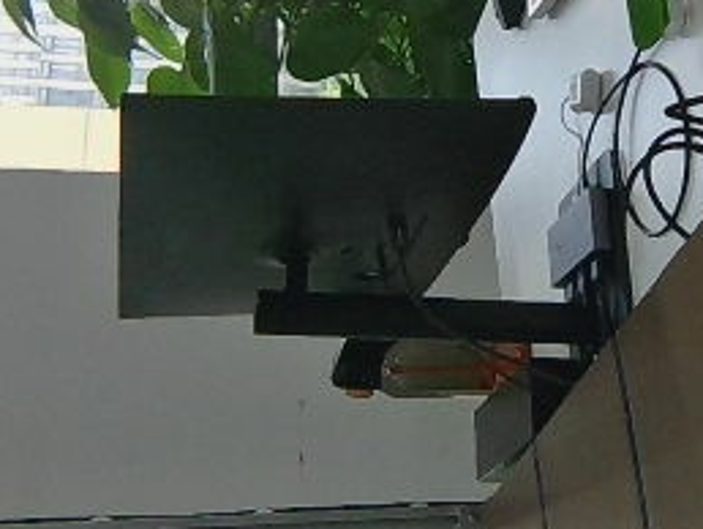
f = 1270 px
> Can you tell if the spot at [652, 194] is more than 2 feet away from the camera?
Yes
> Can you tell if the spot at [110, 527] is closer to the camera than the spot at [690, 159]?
No
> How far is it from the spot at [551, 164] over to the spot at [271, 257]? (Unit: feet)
Around 1.2 feet
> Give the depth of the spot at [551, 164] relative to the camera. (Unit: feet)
Around 4.5 feet
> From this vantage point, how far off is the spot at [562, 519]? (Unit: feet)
Around 3.6 feet
